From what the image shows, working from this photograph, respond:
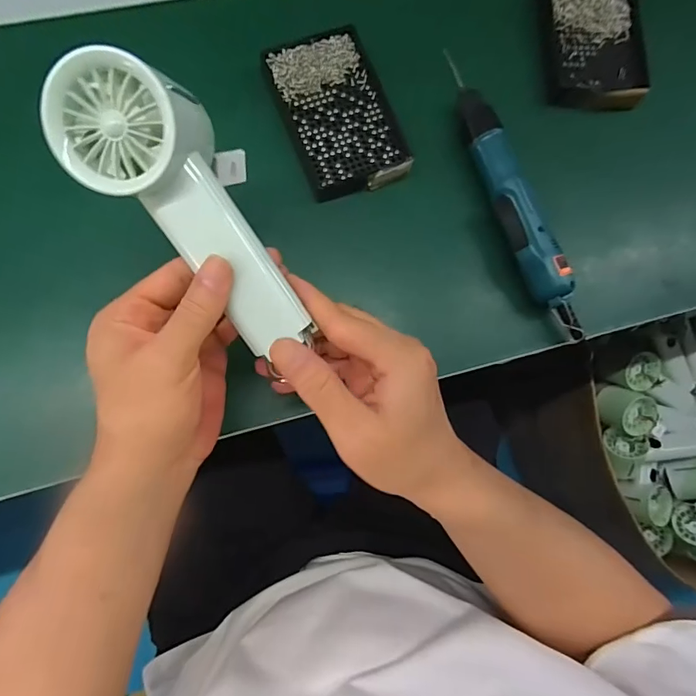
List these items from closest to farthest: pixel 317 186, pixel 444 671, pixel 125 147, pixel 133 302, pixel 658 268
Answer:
pixel 125 147
pixel 133 302
pixel 444 671
pixel 317 186
pixel 658 268

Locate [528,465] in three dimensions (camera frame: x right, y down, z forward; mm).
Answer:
(378, 247, 936)

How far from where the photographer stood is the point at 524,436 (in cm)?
94.1

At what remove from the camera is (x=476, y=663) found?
282 millimetres

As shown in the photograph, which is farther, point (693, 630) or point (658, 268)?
point (658, 268)

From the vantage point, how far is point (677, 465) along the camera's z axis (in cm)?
72.3

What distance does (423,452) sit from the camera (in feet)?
0.806

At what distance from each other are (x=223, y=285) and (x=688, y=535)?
33.95 inches

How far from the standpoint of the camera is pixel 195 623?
0.442 meters

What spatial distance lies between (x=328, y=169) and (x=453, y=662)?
1.239 ft

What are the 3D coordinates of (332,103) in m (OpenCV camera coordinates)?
(-0.014, -0.215, 0.389)

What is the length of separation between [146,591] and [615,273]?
1.508ft

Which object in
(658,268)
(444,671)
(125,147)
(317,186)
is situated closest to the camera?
(125,147)

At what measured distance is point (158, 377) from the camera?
8.71 inches

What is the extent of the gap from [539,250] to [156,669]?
1.718 feet

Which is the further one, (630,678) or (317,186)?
(317,186)

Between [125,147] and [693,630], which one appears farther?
[693,630]

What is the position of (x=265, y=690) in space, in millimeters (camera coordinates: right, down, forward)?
(-54, 224, 291)

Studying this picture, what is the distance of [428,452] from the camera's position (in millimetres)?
247

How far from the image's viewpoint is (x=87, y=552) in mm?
243

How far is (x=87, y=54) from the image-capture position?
201mm

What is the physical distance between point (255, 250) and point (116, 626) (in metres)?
0.245

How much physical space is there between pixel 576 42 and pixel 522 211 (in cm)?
19.7
